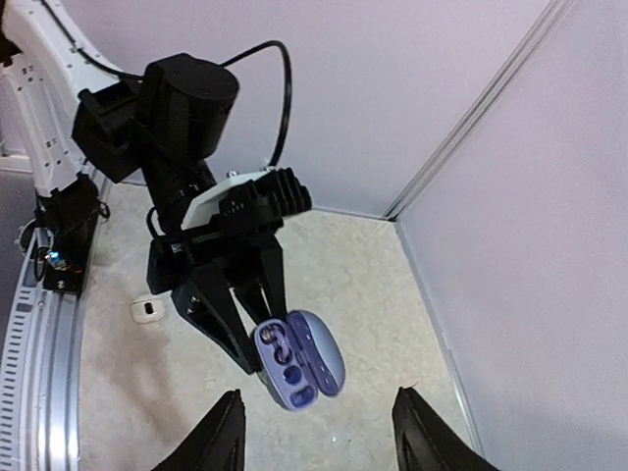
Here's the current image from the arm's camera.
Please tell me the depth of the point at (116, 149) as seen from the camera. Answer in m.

0.239

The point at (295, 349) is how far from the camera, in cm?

20.7

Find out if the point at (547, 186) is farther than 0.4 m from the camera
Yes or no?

yes

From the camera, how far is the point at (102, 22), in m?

0.392

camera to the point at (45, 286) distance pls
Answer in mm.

403

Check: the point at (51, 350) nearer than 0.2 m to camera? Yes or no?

no

